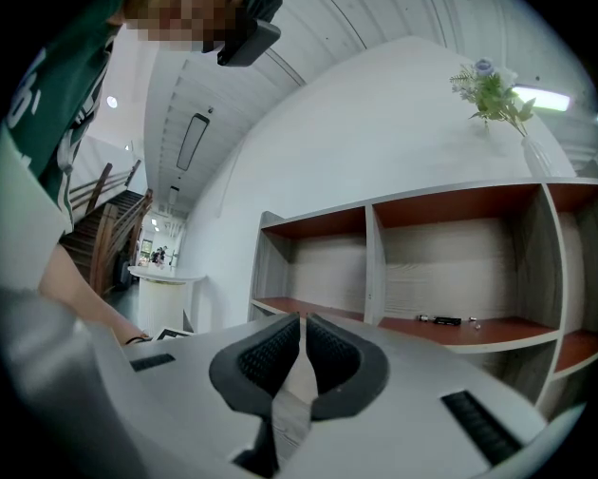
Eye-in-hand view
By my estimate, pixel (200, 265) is 136 cm from the camera.
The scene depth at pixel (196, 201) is 343 cm.
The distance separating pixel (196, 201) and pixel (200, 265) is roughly 306 cm.
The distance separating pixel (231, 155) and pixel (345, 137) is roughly 200 cm.
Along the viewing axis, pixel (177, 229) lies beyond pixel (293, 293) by 390 cm.
